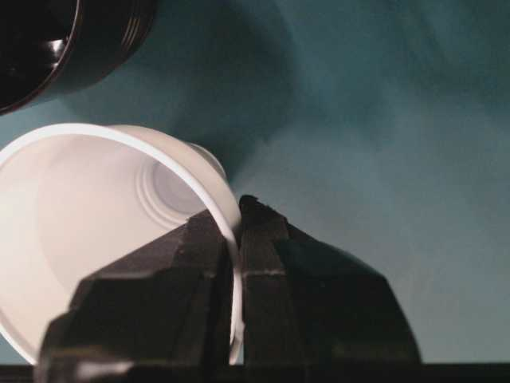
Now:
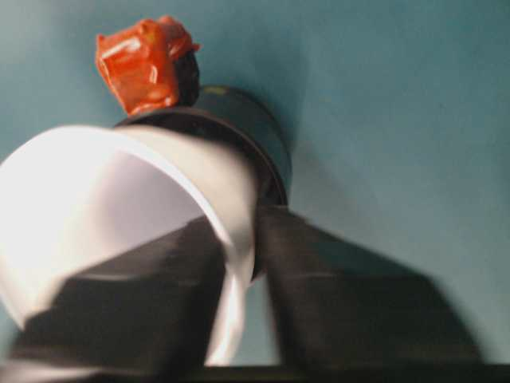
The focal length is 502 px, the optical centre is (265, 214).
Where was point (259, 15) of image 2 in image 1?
out of view
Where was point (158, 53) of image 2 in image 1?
out of view
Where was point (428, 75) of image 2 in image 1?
out of view
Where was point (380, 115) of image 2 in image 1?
out of view
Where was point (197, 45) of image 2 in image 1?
out of view
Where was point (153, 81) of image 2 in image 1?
out of view
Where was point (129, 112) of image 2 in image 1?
out of view
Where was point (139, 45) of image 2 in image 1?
out of view
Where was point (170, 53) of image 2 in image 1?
out of view
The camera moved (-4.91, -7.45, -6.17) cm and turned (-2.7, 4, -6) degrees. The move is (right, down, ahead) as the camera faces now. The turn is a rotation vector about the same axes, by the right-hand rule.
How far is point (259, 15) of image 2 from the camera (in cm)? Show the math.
Match in image 1: out of view, so can't triangulate
Depth by eye ≈ 20.1 cm
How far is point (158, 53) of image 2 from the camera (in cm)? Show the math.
Match in image 1: out of view, so can't triangulate
Depth by eye ≈ 14.9 cm
